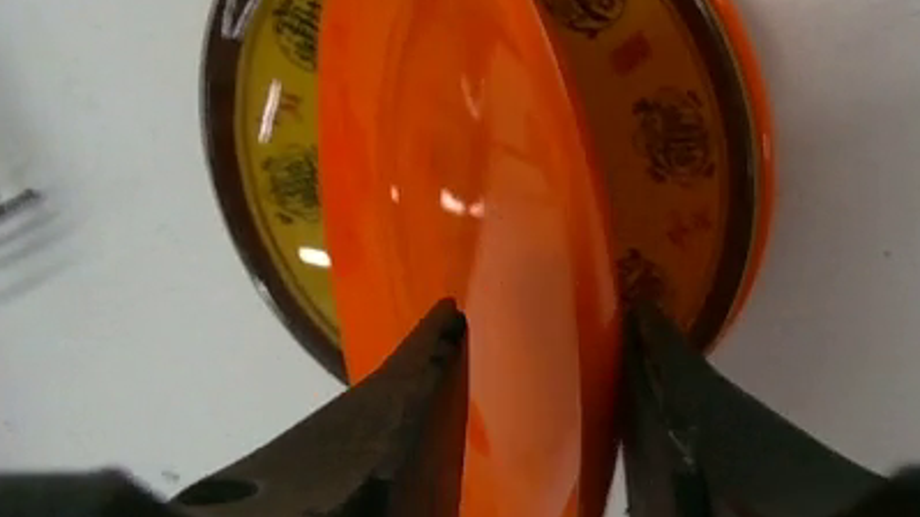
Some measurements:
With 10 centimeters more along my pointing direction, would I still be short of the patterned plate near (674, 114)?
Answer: No.
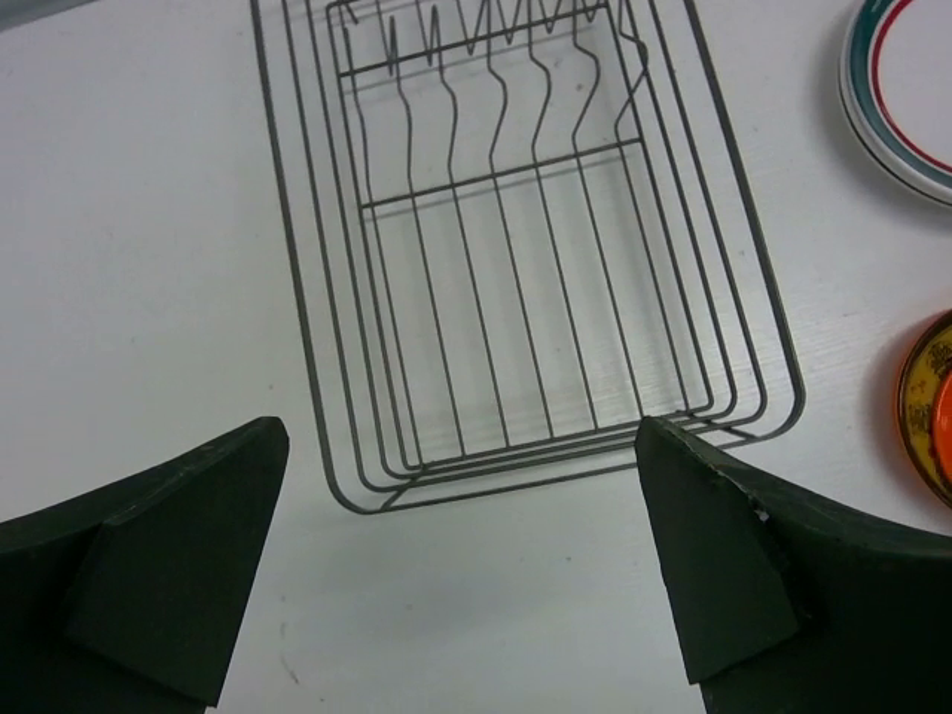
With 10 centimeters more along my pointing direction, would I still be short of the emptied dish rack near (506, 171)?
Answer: Yes.
